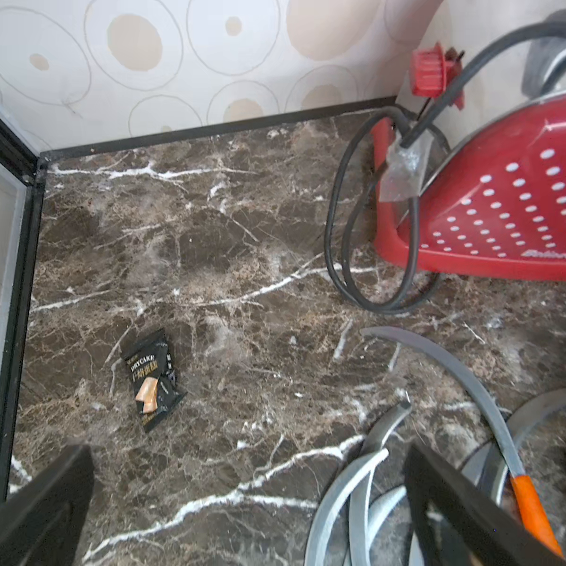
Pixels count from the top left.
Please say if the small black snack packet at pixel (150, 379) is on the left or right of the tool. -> left
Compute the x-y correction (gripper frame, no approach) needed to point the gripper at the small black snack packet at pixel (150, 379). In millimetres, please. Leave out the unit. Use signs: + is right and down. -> (-96, 129)
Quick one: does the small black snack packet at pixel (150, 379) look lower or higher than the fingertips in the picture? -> higher
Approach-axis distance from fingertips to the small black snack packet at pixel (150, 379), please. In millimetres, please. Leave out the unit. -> 172
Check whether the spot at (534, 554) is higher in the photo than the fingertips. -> no
